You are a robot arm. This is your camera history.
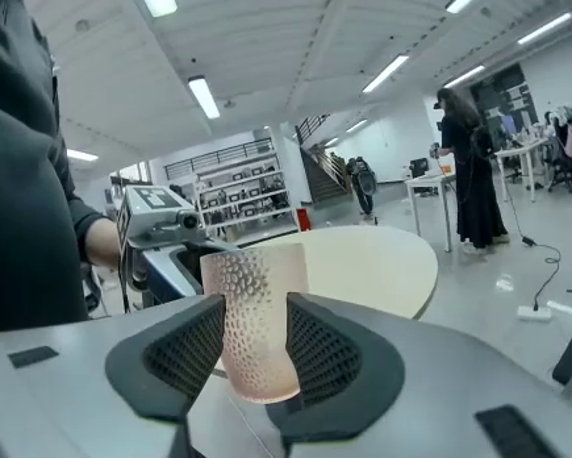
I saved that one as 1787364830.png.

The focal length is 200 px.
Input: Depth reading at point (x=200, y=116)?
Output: Approximately 313cm.
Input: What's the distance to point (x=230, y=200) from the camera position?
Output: Approximately 425cm.
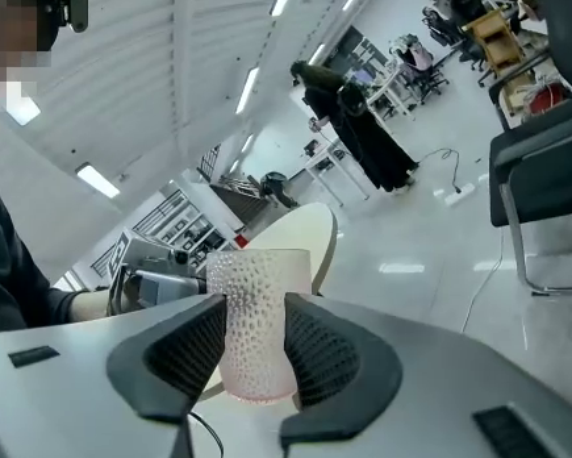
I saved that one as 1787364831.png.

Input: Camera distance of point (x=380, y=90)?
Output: Approximately 291cm.
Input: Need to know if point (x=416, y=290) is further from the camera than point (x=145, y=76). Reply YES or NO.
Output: NO.
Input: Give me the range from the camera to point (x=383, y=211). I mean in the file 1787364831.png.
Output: Approximately 194cm.
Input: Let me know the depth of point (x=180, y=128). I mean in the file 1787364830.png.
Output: Approximately 352cm.
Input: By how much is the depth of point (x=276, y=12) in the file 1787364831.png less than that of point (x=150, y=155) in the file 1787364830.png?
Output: 221cm.
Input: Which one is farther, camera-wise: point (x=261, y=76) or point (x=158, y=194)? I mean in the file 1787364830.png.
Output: Point (x=261, y=76).
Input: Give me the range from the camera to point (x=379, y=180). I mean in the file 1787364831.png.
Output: Approximately 191cm.
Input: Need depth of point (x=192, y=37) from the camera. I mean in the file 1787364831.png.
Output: Approximately 160cm.
